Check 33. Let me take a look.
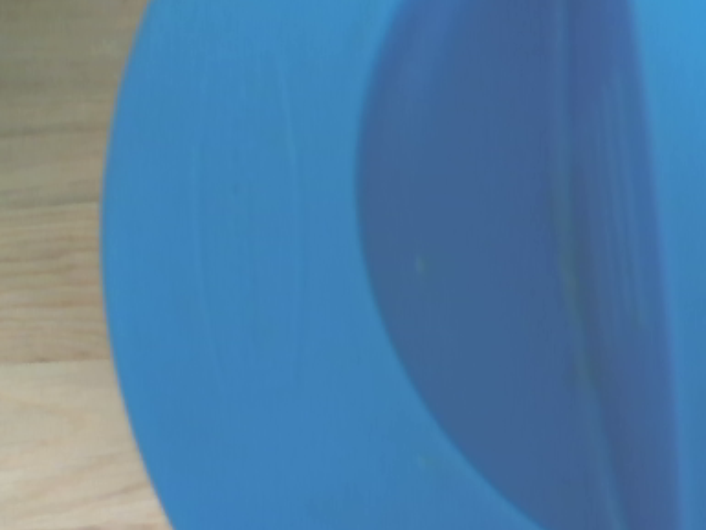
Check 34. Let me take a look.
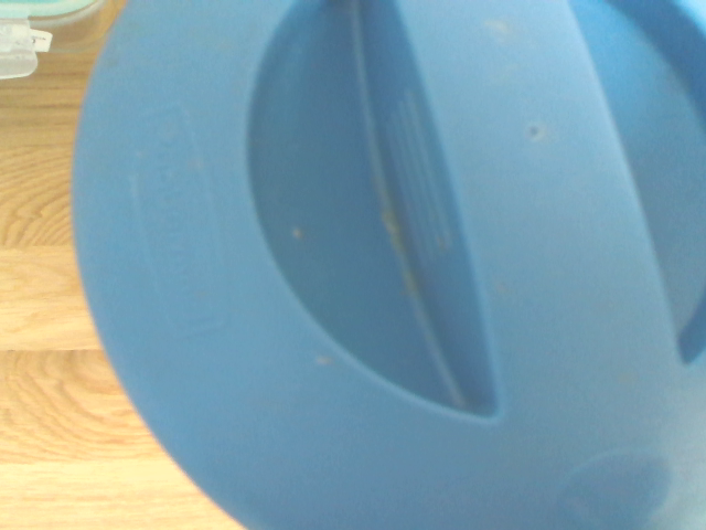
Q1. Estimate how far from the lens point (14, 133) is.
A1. 33.9 cm

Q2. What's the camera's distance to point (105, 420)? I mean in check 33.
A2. 34.7 cm

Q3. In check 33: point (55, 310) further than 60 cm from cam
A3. no

